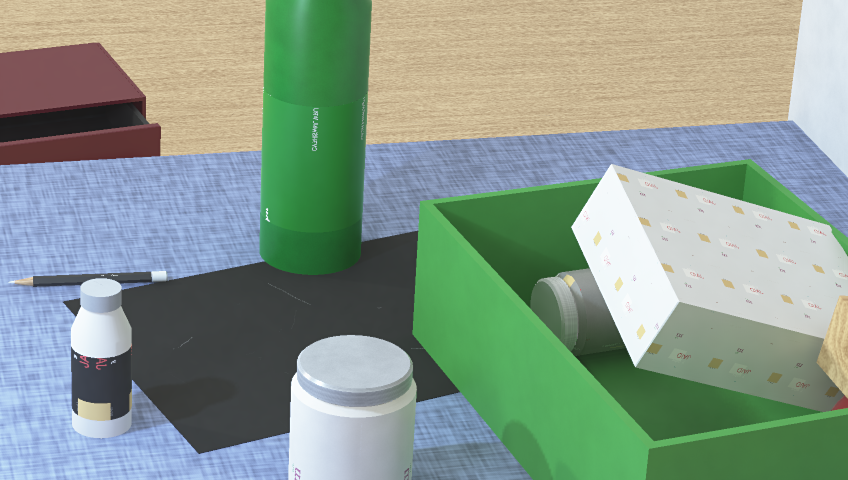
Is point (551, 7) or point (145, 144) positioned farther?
point (551, 7)

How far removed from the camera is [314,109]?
202.7 centimetres

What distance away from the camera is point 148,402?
188.7 cm

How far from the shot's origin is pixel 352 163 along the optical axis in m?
2.066

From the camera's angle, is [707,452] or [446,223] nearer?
[707,452]

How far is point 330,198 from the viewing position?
2066 millimetres

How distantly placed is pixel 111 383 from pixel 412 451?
0.233m

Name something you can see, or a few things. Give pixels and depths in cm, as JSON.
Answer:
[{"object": "bottle", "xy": [101, 362], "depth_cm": 180.8}, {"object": "box", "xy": [715, 286], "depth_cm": 177.8}]

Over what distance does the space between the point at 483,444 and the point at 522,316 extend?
4.72 inches

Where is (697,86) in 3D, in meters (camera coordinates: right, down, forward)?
(0.533, -0.299, 4.793)

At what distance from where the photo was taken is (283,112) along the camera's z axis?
203.7cm

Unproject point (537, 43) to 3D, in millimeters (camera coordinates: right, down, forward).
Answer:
(229, -396, 4956)

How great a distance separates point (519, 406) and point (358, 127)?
345mm

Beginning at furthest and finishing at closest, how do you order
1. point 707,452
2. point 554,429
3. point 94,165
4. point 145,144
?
point 145,144 → point 94,165 → point 554,429 → point 707,452

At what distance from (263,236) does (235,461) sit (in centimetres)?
33.5

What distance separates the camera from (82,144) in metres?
3.392

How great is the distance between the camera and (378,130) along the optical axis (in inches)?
177.90

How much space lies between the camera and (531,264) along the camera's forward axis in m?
2.014
